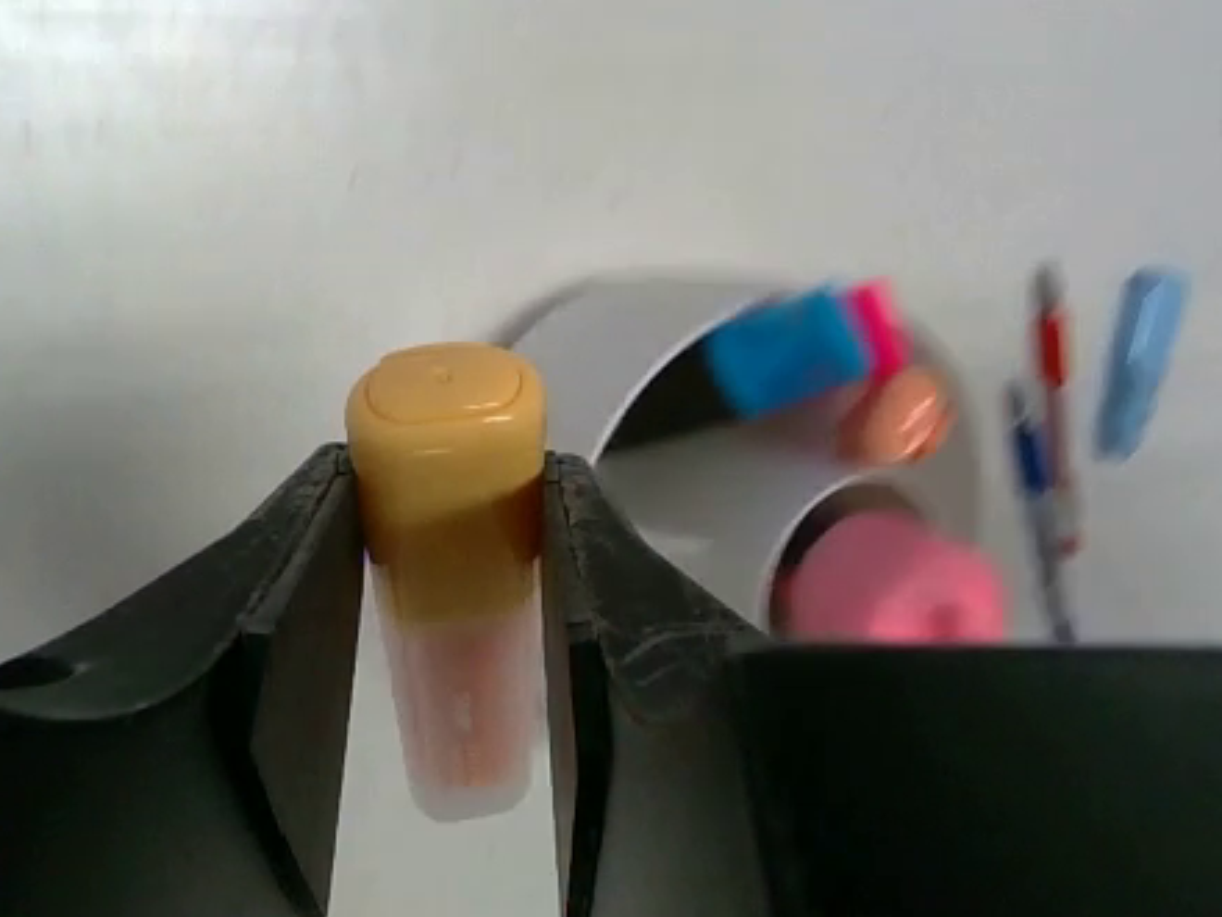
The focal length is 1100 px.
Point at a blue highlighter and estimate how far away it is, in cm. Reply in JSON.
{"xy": [1153, 307], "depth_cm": 47.7}
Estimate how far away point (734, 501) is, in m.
0.282
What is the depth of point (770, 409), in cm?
27.5
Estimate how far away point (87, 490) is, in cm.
30.9
